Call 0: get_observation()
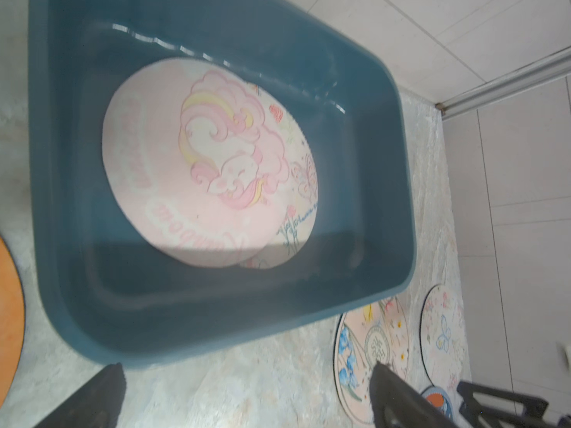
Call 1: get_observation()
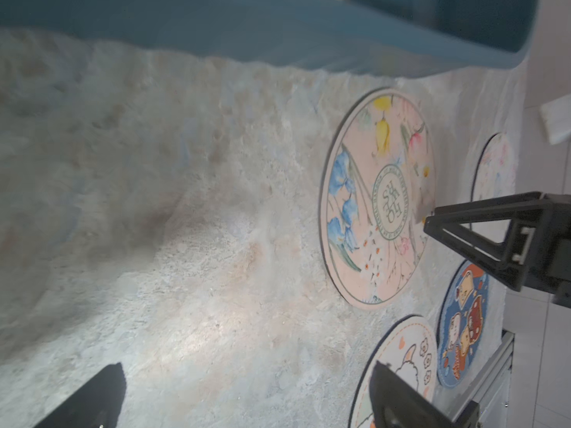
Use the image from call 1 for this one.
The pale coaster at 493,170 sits 41cm from the camera.
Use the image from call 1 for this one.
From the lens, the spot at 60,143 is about 9cm away.
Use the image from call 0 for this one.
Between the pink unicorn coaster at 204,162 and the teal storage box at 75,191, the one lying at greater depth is the pink unicorn coaster.
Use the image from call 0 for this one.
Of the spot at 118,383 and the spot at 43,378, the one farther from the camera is the spot at 43,378.
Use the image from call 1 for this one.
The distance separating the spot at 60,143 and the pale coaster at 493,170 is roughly 49cm.
